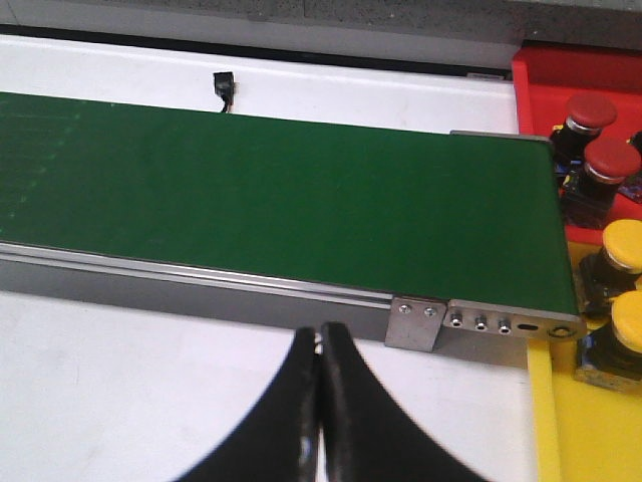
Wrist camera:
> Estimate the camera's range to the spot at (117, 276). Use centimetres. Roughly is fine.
34 cm
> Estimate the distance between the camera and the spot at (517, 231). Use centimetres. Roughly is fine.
33 cm
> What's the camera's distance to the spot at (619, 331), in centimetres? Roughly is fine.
28 cm
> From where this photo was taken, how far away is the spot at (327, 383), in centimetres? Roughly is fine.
9 cm
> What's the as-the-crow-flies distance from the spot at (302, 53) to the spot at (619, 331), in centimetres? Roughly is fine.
43 cm
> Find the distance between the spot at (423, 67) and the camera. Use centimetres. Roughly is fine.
55 cm
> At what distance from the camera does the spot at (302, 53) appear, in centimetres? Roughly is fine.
56 cm
